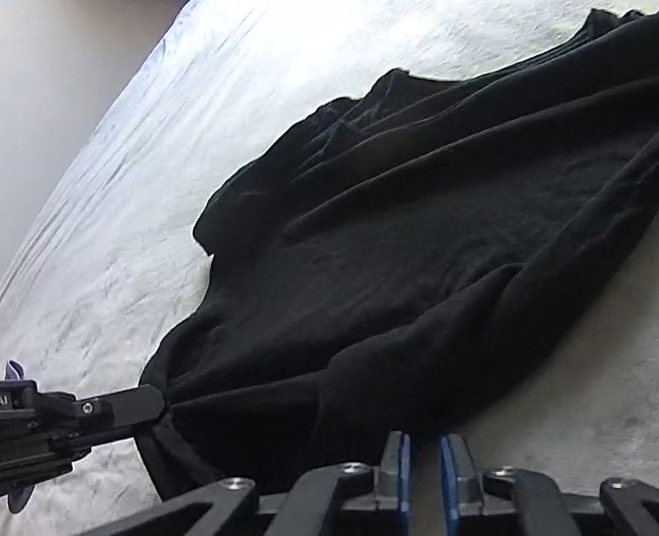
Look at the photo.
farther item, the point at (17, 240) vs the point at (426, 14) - The point at (17, 240)
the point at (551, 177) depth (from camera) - 10.7 inches
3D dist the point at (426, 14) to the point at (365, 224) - 11.4 inches
